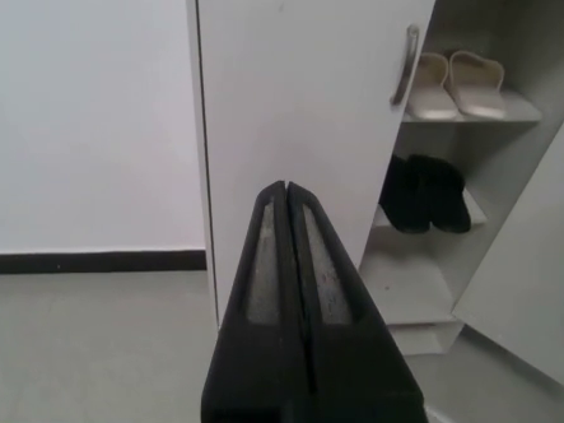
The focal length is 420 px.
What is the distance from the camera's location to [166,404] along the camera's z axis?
35.91 inches

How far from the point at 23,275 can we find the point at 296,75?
38.56 inches

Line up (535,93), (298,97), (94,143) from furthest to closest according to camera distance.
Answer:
(94,143), (535,93), (298,97)

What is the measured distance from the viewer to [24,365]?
0.936 metres

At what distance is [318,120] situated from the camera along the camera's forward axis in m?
0.564

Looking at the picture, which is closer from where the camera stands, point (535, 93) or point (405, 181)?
point (535, 93)

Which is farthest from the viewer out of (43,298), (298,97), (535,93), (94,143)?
(43,298)

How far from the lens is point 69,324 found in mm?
1012

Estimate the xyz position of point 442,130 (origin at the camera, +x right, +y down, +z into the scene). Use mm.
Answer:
(356, -181, 967)

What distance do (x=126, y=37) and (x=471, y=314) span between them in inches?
35.06

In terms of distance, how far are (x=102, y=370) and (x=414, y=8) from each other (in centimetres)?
94.6

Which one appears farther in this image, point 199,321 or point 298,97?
point 199,321

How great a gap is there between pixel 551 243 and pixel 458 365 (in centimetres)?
45.1

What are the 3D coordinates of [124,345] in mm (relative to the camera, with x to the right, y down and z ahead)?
(-384, 326, 989)

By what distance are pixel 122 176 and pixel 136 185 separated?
38 mm

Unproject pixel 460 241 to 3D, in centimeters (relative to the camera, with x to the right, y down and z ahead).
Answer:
(39.2, 6.6, 95.7)

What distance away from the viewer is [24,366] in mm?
933

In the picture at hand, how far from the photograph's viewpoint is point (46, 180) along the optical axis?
92.5 cm

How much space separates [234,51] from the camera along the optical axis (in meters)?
0.482

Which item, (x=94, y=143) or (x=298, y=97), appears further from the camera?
(x=94, y=143)

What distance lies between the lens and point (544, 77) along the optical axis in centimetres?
70.5

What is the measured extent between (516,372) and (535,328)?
291 millimetres

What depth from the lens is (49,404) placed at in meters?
0.883
